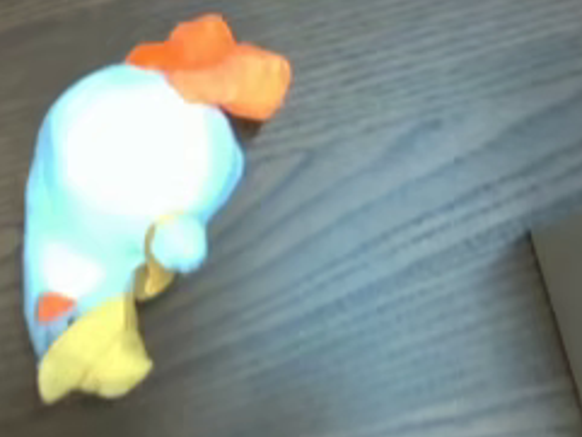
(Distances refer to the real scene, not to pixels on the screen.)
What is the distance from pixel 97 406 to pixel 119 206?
4.04 inches

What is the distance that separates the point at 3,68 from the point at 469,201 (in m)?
0.21

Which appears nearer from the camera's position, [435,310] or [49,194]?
[49,194]

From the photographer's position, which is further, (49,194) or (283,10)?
(283,10)

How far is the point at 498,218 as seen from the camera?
1.158 feet

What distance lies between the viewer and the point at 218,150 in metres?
0.29

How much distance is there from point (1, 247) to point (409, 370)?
187mm

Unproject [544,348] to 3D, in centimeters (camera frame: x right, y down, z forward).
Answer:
(10.4, 5.5, 34.6)

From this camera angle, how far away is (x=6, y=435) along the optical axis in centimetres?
32.6

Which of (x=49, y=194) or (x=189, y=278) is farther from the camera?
(x=189, y=278)

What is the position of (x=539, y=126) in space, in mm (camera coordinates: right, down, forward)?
(102, -37, 360)

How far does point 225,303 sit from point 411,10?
0.490 feet

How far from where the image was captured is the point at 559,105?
361mm

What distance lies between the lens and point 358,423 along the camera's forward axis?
0.34 meters

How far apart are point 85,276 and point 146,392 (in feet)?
0.23

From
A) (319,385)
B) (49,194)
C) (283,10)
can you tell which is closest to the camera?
(49,194)

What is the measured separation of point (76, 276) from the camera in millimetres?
290

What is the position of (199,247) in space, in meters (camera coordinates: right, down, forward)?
(-0.035, 0.011, 0.291)

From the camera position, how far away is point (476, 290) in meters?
0.35

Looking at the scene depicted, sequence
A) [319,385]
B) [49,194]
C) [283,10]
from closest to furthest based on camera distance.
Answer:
[49,194] < [319,385] < [283,10]

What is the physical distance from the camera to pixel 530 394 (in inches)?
13.51

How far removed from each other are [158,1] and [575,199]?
199 mm

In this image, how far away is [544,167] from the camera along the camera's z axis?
0.36 meters
